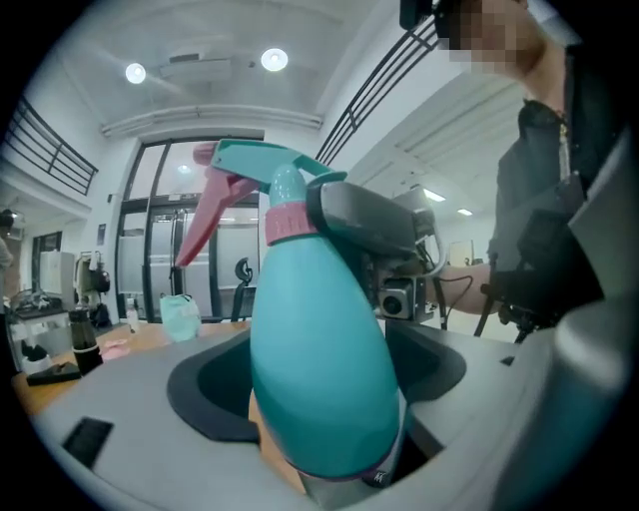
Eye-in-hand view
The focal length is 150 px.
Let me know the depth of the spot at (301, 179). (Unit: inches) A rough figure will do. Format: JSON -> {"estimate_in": 3}
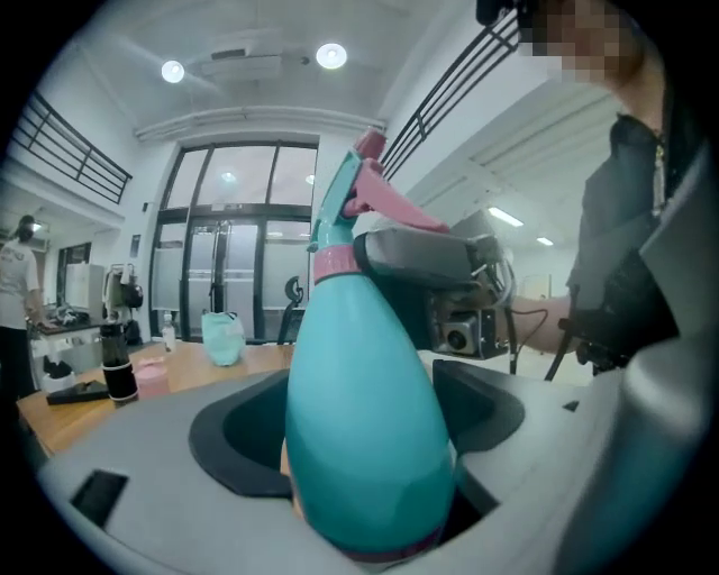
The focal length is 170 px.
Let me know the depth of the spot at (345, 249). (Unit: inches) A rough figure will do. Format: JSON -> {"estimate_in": 4}
